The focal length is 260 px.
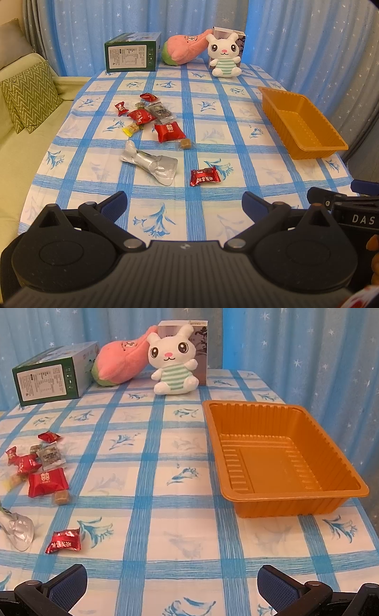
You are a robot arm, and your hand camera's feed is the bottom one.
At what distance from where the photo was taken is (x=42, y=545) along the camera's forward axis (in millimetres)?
302

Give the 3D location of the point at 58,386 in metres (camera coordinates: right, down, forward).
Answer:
(-0.361, -0.225, 0.662)

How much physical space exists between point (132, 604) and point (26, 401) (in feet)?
2.287

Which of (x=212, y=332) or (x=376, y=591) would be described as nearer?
(x=376, y=591)

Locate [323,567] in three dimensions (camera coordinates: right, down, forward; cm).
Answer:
(17.4, 12.6, 28.4)

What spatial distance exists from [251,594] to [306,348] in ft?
2.771

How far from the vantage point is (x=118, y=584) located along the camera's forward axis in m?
0.266

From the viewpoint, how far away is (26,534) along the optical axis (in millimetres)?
307

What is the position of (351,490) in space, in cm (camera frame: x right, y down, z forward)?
(21.6, 3.0, 30.2)

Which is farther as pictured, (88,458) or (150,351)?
(150,351)

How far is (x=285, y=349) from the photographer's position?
820 millimetres

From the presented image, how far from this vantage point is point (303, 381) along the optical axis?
34.18 inches

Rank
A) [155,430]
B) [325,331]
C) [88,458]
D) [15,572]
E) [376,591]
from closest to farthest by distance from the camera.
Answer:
1. [376,591]
2. [15,572]
3. [88,458]
4. [155,430]
5. [325,331]

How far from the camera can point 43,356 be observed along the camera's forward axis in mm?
693

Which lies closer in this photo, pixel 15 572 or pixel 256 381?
pixel 15 572

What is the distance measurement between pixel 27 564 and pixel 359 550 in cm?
45.4

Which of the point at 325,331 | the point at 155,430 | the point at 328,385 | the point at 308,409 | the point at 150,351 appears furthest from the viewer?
the point at 308,409

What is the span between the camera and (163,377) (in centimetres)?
65.5

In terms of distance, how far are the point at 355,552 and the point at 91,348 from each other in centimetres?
87.8

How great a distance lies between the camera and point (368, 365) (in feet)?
2.531

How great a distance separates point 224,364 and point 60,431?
2.101 feet

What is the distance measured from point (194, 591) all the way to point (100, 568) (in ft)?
0.382

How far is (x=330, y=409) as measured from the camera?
0.896 metres
